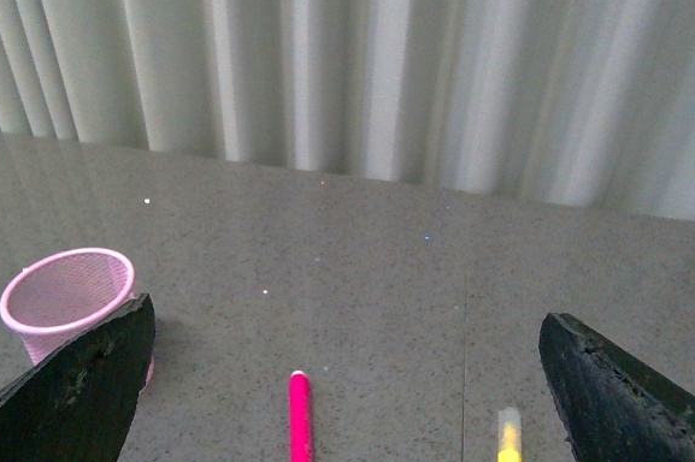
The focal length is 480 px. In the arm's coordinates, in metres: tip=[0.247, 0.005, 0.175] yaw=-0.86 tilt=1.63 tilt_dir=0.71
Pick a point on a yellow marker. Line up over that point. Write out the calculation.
Yellow marker: at (510, 455)
Where the gripper would land: below the image
Error right in the image ≈ 0.120 m
Error up in the image ≈ 0.135 m
Image right, in the arm's axes = (cos(yaw), sin(yaw)) = (cos(-0.86), sin(-0.86)) = (0.652, -0.758)
Image up, in the arm's axes = (-sin(yaw), cos(yaw)) = (0.758, 0.652)
Move = error right · image right + error up · image up = 0.120 · (0.652, -0.758) + 0.135 · (0.758, 0.652) = (0.181, -0.003) m
Target = tip + move = (0.247, 0.005) + (0.181, -0.003) = (0.428, 0.002) m
Length of the move = √(0.181² + (-0.003)²) = 0.181 m
Already lined up (within 0.02 m)? 0.181 ≥ 0.02, so no
